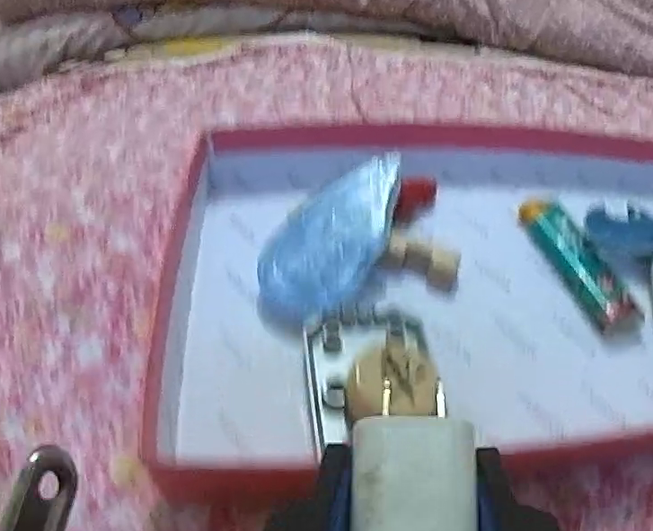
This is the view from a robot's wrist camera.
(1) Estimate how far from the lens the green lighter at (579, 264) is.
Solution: Around 9 inches
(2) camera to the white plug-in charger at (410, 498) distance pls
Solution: Around 4 inches
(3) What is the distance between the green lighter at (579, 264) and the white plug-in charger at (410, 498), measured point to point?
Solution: Around 6 inches
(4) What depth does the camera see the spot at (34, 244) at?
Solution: Around 10 inches
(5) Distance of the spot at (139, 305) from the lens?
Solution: Around 8 inches
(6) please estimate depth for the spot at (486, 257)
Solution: Around 9 inches
